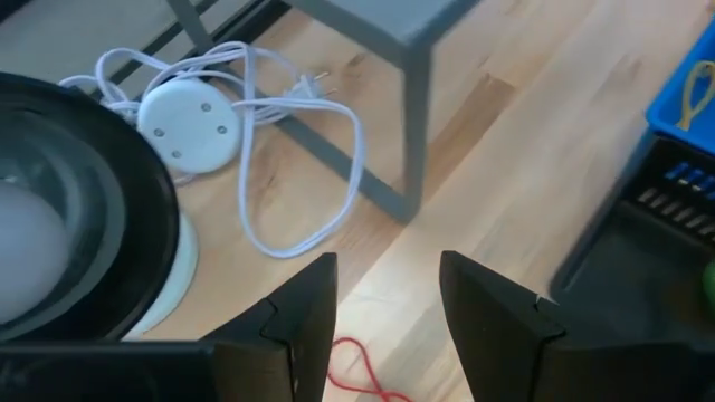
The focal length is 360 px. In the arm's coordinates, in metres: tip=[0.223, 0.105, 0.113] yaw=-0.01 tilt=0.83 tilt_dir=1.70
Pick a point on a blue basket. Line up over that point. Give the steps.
Blue basket: pixel (664, 113)
Spot straight below the gripper: (408, 328)
Offset right in the picture ≈ 0.148 m
Offset up in the picture ≈ 0.101 m
Picture right, in the arm's axes = (cos(yaw), sin(yaw)) = (cos(-0.01), sin(-0.01)) = (1.000, -0.010)
Picture up, in the arm's axes = (-sin(yaw), cos(yaw)) = (0.010, 1.000)
Move = offset right × picture right + offset up × picture up = 0.148 × (1.000, -0.010) + 0.101 × (0.010, 1.000) = (0.149, 0.100) m
New position = tip + move = (0.223, 0.105) + (0.149, 0.100) = (0.372, 0.205) m
Length of the move = √(0.149² + 0.100²) = 0.179 m
Lined up to begin with (within 0.02 m)? 0.179 ≥ 0.02, so no
